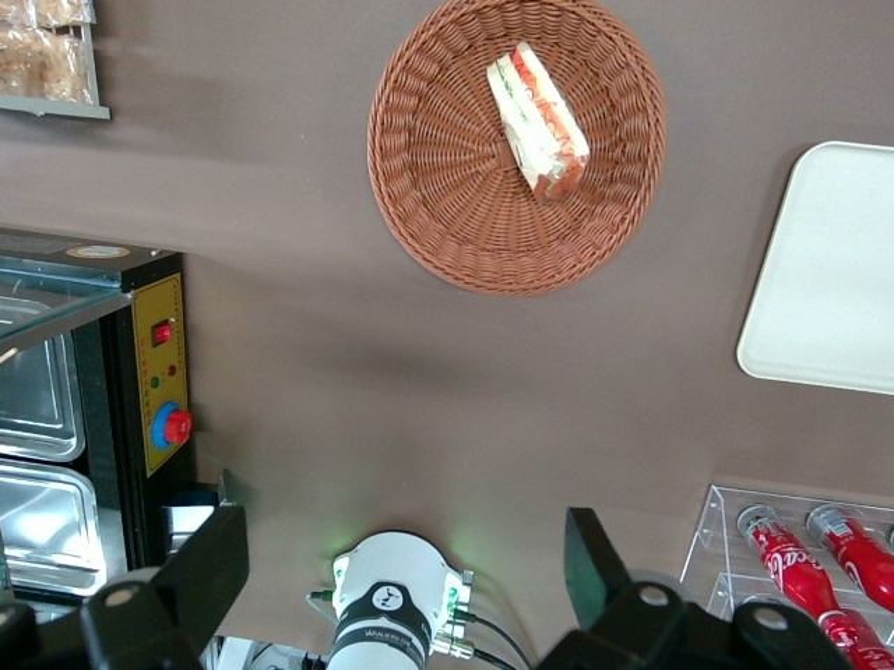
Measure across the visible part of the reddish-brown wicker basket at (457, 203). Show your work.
Actual span ≈ 28.8 cm
Opposite edges: (369, 147), (664, 147)
Apparent span = 664 − 369 = 295 px
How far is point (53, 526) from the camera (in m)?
0.683
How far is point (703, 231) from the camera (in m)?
0.595
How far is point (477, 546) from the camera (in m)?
0.768
